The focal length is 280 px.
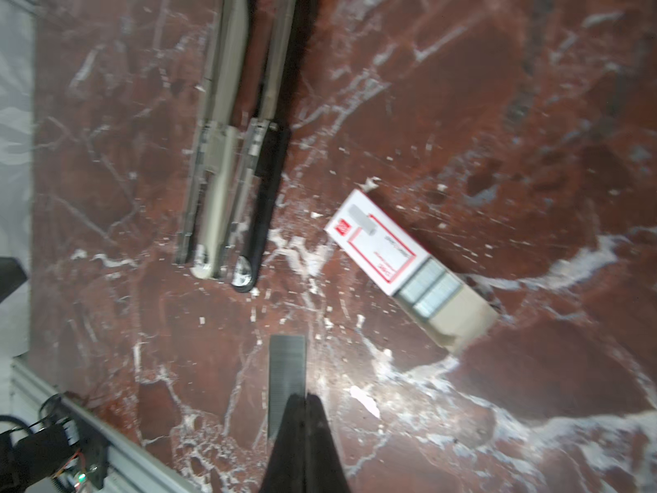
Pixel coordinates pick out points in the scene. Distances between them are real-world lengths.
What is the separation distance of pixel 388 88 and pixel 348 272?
0.136m

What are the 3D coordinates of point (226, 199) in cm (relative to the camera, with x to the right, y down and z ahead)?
(-10.9, -4.6, 28.2)

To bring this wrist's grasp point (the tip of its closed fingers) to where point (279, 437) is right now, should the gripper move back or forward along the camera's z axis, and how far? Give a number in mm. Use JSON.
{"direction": "back", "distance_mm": 22}

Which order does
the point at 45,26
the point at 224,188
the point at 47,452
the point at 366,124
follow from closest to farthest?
the point at 366,124
the point at 224,188
the point at 47,452
the point at 45,26

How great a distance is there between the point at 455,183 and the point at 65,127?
619mm

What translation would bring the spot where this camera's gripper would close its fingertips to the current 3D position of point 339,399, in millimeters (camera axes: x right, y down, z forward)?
(19, 68, 138)

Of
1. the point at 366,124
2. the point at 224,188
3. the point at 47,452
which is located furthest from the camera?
the point at 47,452

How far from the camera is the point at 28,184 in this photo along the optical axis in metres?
0.560

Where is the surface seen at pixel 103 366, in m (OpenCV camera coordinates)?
(-0.343, 0.170, 0.386)

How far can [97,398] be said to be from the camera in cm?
39.3

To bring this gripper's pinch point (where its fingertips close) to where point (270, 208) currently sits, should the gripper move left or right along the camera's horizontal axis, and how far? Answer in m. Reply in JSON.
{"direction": "left", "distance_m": 0.045}

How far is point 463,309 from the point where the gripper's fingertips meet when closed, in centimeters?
14.1

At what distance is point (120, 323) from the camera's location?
1.208 ft

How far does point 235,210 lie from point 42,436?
46.9 cm

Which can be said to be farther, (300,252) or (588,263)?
(300,252)

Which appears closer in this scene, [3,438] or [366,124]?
[366,124]

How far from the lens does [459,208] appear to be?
198 millimetres

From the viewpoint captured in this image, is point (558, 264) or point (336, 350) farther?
point (336, 350)

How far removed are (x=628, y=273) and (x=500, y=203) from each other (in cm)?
6.8

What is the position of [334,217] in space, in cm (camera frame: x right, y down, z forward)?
(0.4, -2.1, 22.3)

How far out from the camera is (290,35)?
22.6cm

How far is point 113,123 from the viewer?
1.236ft

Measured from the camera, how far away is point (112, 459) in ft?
1.223

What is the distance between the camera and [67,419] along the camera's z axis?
41.3 cm

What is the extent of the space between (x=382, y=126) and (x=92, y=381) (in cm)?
53.6

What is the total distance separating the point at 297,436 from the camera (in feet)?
0.236

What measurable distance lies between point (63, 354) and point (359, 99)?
2.006ft
